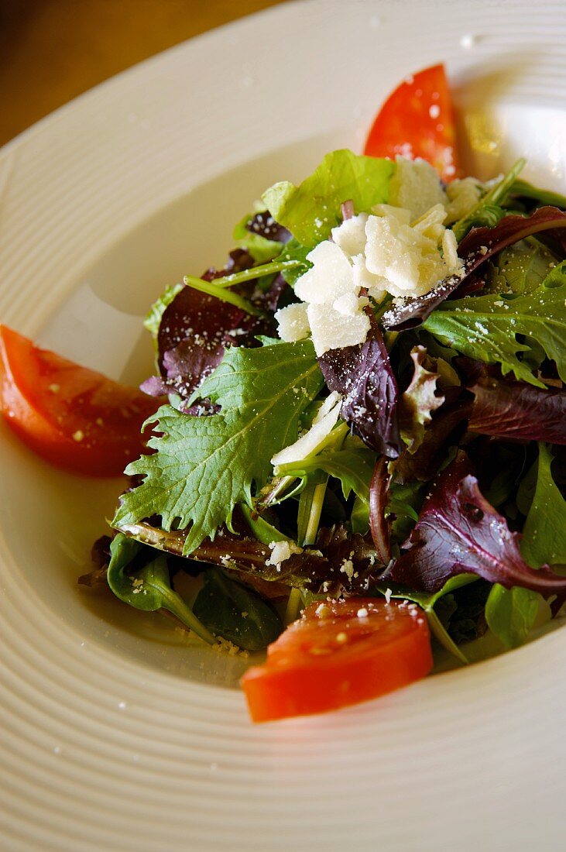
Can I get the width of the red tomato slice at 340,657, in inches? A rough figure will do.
About 1 inch
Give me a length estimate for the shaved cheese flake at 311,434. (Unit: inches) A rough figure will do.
About 1 inch
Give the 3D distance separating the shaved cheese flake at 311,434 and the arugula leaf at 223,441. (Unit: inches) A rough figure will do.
About 1 inch
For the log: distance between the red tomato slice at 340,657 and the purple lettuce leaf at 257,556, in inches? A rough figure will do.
About 2 inches
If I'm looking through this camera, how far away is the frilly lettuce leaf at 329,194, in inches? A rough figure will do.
About 14 inches
